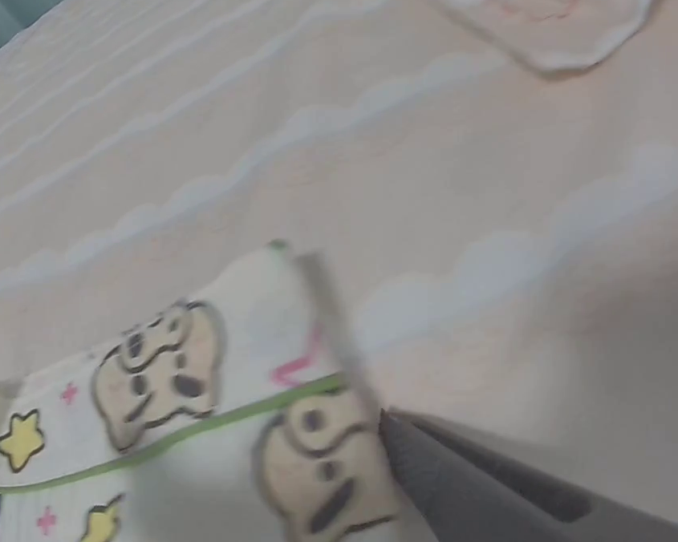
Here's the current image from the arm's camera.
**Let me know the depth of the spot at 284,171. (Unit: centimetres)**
Roughly 14.9 centimetres from the viewpoint.

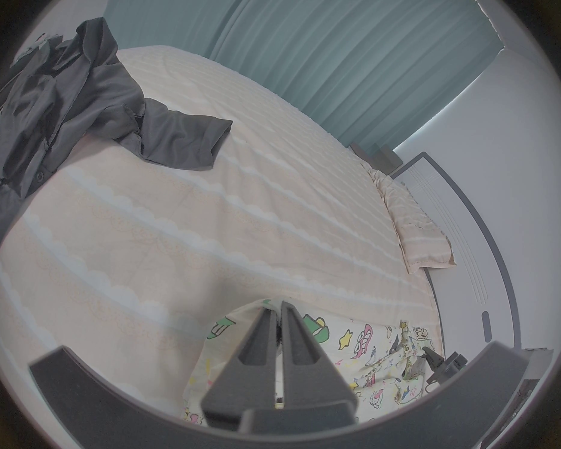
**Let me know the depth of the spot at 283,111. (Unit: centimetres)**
Roughly 61.5 centimetres from the viewpoint.

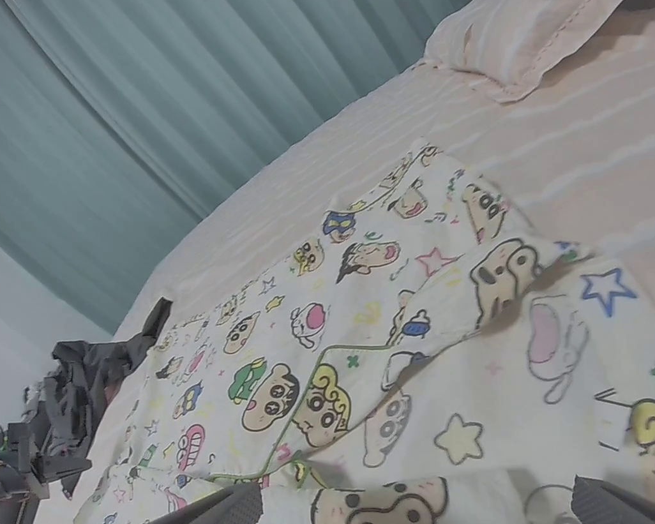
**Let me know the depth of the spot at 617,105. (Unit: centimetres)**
Roughly 21.9 centimetres from the viewpoint.

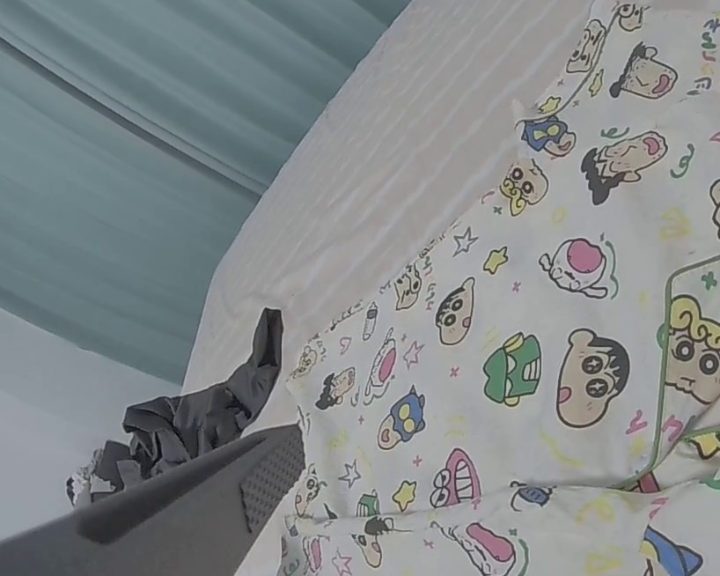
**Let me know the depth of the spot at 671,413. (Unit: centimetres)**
Roughly 16.6 centimetres from the viewpoint.

